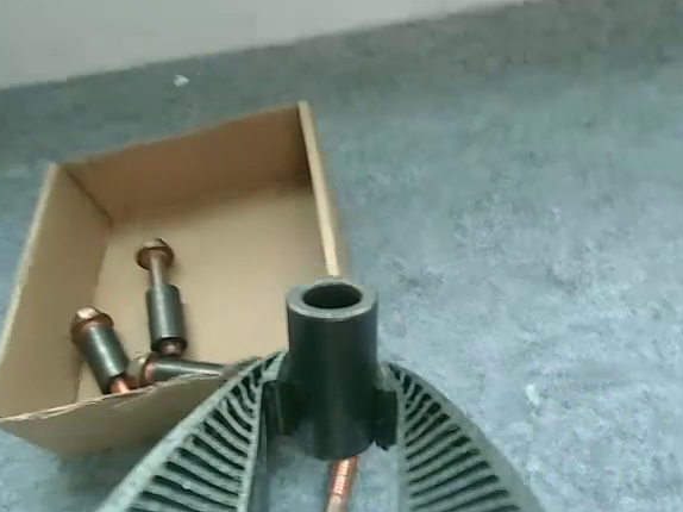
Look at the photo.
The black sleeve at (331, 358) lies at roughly 10.1 centimeters from the camera.
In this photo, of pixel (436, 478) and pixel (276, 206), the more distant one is pixel (276, 206).
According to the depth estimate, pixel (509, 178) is 30.4 centimeters from the camera.
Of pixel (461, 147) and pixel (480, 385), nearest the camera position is pixel (480, 385).
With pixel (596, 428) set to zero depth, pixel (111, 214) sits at 12.8 centimeters.
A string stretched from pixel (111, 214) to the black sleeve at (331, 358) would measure 28.4 centimeters.
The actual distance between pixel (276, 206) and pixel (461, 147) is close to 11.8 centimeters.
